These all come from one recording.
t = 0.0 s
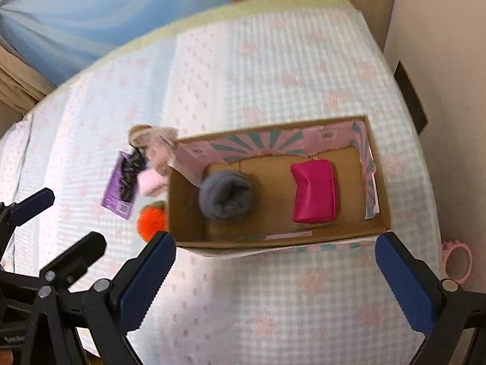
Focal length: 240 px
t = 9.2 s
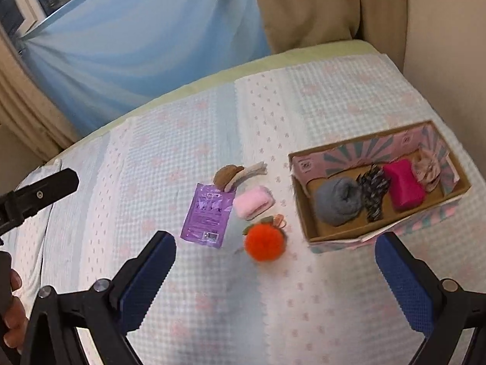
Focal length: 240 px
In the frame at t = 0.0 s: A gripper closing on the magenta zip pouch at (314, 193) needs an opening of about 6.5 centimetres.
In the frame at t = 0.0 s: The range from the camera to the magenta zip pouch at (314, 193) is 35.6 centimetres.
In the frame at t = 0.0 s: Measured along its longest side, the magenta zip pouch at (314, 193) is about 10.1 centimetres.
